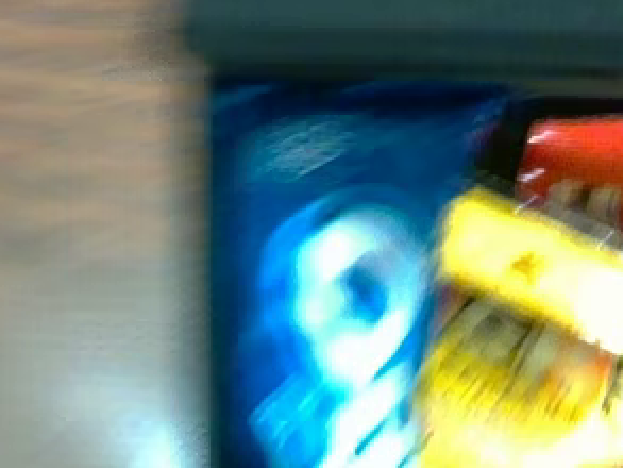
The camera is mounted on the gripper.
- Could you estimate how far point (317,388) is from the camera? Roughly is fine.
- I'd say 15 cm.
- Q: distance between point (315,113) and point (315,169)? Roughly is fine.
- Looks like 1 cm.
- Say the depth of point (609,149). Roughly is fine.
- The camera is 18 cm from point (609,149).
- i need the depth for point (258,103)
Roughly is fine.
- Depth: 14 cm.
